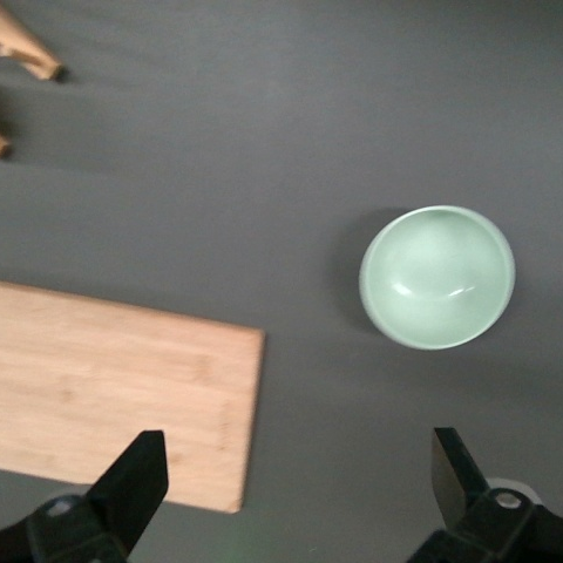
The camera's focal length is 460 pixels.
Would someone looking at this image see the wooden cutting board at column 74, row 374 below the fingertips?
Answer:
No.
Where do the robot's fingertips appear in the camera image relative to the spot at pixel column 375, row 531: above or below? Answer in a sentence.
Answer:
The robot's fingertips appear above the spot at pixel column 375, row 531 in the camera image.
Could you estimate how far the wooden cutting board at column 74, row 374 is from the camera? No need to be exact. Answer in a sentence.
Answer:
From the viewpoint of this photo, the wooden cutting board at column 74, row 374 is 51 centimetres away.
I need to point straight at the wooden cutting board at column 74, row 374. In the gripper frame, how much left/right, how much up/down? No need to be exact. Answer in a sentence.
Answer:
The alignment correction needed for the wooden cutting board at column 74, row 374 in the tool frame is 28 centimetres to the left and 7 centimetres down.
